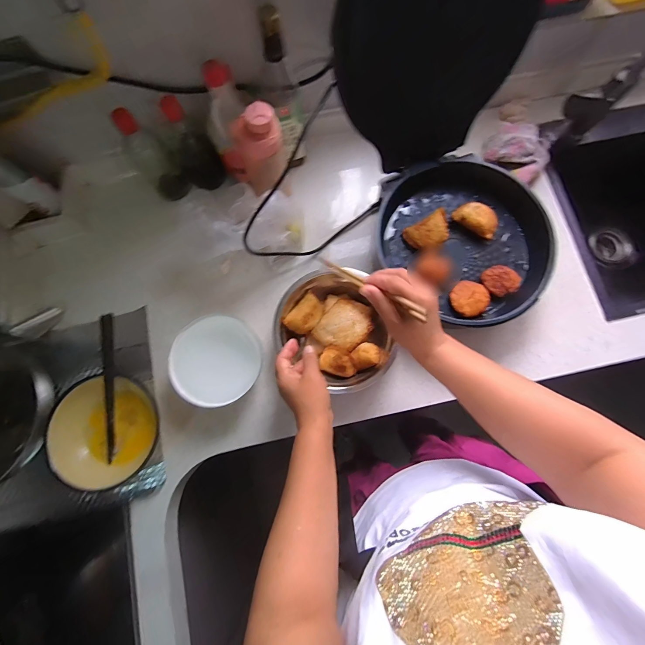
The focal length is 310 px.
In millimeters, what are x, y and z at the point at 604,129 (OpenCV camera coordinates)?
(686, -469, 749)

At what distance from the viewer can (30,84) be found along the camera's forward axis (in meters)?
0.478

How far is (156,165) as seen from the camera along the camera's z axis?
575 millimetres

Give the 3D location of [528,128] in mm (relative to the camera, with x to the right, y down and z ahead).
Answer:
(421, -395, 628)

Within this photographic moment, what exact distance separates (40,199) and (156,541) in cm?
63.4

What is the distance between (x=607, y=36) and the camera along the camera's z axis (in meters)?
0.695

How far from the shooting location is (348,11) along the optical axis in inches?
15.47

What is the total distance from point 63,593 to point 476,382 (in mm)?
794

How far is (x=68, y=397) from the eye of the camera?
510mm

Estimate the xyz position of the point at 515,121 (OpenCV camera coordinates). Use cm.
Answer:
(42.2, -44.0, 67.2)

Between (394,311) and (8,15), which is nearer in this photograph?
(394,311)

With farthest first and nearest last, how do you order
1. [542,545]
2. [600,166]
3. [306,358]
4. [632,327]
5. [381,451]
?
[381,451]
[600,166]
[632,327]
[306,358]
[542,545]

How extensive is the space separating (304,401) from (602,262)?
38.07 inches

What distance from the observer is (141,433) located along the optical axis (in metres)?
0.530

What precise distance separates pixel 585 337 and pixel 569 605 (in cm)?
55.4

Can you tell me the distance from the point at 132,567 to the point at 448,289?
73.0 centimetres

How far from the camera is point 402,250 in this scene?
580 millimetres

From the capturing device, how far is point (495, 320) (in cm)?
51.2

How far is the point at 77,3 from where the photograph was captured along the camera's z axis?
329 millimetres

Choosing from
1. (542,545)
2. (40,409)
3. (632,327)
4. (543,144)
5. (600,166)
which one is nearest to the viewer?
(542,545)

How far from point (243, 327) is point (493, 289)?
17.53 inches

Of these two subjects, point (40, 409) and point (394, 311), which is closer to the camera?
point (394, 311)
